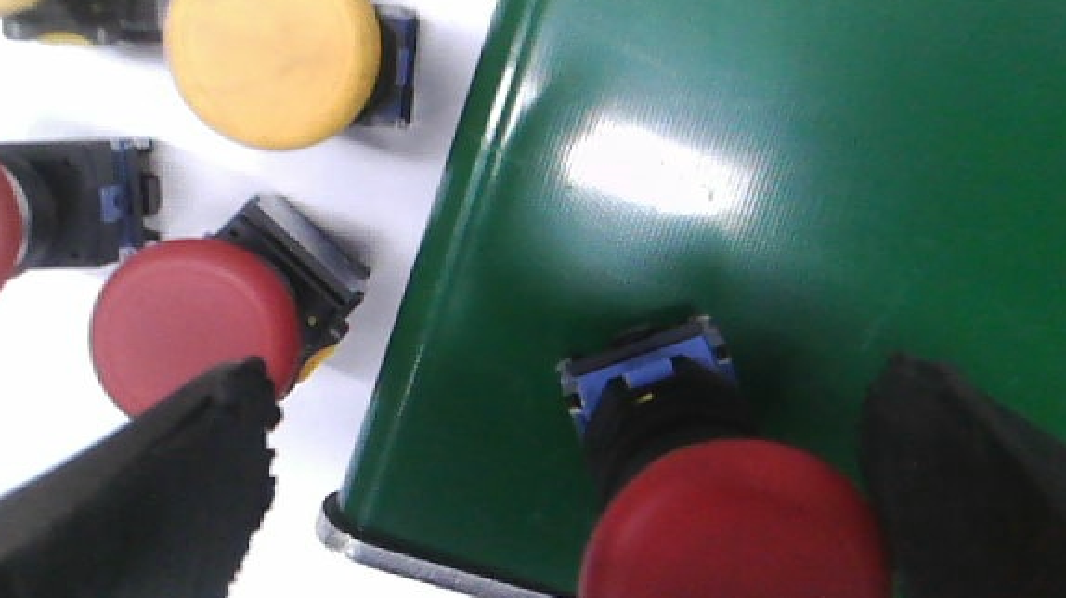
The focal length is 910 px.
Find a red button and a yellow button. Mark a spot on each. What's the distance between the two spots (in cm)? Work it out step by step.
Red button: at (734, 578), depth: about 10.6 cm
Yellow button: at (272, 39), depth: about 16.5 cm
Gap in the image plane: about 10.4 cm
Depth gap = 16.5 - 10.6 = 5.9 cm
Straight-line distance = sqrt(gap in the image plane^2 + depth gap^2) = sqrt(10.4^2 + 5.9^2) = 12.0 cm
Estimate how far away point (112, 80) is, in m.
0.237
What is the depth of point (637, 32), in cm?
17.4
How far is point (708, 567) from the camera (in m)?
0.106
